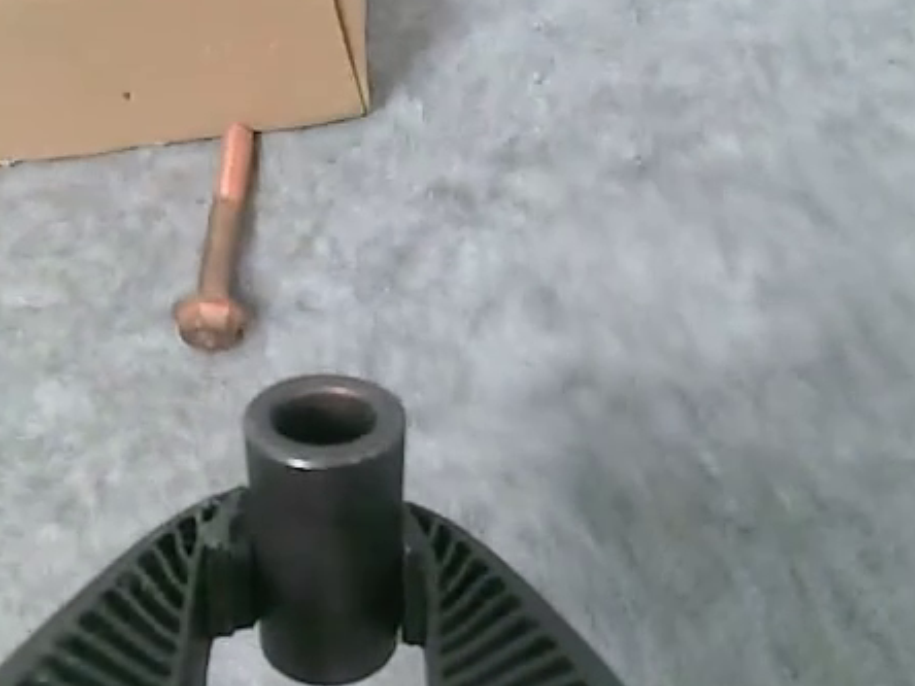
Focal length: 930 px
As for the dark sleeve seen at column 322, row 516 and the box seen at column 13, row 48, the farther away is the box.
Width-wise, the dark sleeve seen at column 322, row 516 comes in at 0.020 meters.
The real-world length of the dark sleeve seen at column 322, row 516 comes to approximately 0.042 meters.
